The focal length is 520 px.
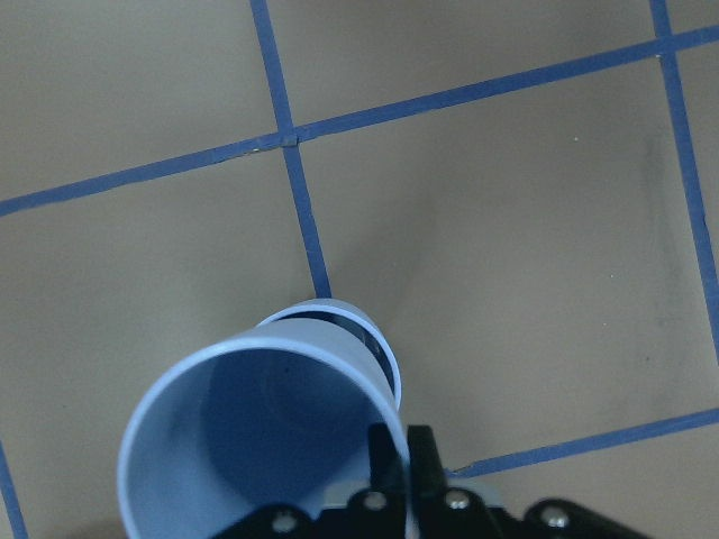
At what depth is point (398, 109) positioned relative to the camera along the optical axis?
0.327m

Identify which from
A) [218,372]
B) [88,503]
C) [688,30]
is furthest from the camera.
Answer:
[88,503]

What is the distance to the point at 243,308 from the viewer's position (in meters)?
0.338

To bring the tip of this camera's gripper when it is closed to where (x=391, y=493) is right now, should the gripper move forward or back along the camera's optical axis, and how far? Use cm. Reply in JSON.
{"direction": "back", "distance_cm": 4.3}

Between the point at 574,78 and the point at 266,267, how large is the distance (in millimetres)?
226

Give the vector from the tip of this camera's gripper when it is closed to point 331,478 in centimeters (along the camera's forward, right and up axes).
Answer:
(5.6, -2.4, -2.9)

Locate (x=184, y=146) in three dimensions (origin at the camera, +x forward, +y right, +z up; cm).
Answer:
(33.2, -11.2, 7.8)

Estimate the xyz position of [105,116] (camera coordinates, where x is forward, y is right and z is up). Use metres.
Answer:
(0.331, -0.163, 0.097)

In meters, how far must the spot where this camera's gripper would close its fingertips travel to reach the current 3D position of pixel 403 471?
0.026

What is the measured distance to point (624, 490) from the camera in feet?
1.120

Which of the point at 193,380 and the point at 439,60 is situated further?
the point at 439,60

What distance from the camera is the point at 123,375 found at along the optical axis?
343 millimetres

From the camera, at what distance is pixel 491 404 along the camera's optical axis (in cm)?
33.9

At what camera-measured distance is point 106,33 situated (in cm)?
32.8

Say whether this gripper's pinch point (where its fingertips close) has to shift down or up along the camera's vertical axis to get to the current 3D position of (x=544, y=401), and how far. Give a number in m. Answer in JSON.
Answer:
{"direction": "down", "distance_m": 0.028}

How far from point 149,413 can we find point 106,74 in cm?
26.4

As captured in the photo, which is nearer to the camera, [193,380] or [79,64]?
[193,380]

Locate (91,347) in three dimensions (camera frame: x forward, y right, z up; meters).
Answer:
(0.342, -0.177, -0.051)

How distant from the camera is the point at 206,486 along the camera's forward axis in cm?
18.2

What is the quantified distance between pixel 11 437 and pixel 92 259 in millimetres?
134

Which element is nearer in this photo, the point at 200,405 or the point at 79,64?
the point at 200,405

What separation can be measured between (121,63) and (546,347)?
1.065ft

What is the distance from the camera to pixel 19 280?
340mm

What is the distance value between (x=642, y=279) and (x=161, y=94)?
326mm

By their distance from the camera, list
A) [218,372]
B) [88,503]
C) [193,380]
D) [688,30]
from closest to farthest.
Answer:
1. [193,380]
2. [218,372]
3. [688,30]
4. [88,503]

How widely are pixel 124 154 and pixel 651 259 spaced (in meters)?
0.341

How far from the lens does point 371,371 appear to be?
0.178 meters
